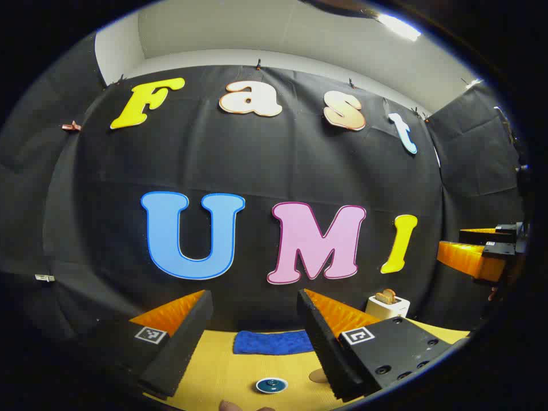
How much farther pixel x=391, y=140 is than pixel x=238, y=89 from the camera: ninety-seven millimetres.
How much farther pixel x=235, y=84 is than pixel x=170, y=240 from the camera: one hundred three millimetres.
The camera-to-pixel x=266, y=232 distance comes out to five hundred sixty millimetres.
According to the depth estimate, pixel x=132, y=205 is four hundred sixty-two millimetres from the camera.
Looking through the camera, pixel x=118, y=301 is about four hundred twenty-five millimetres away.
